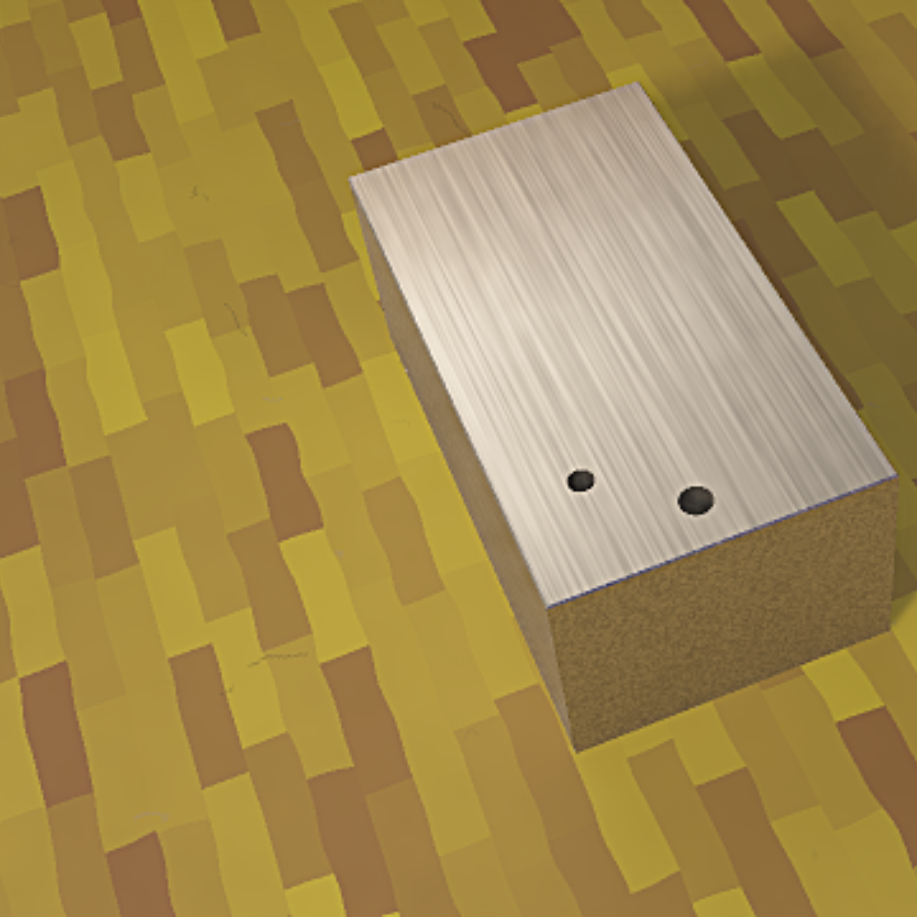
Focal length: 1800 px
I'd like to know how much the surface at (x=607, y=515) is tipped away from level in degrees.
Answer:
0
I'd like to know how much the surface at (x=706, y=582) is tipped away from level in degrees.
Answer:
90
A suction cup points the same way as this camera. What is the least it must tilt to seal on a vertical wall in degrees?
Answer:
50
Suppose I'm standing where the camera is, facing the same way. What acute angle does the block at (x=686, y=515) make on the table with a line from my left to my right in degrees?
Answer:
71
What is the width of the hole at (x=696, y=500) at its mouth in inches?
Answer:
0.3
